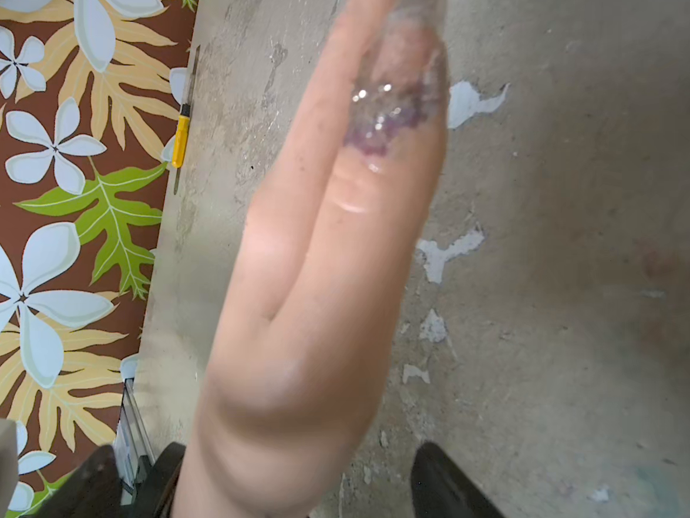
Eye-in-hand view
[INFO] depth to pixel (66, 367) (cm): 60.9
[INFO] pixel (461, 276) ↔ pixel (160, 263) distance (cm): 54.8
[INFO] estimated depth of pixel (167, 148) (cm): 67.2
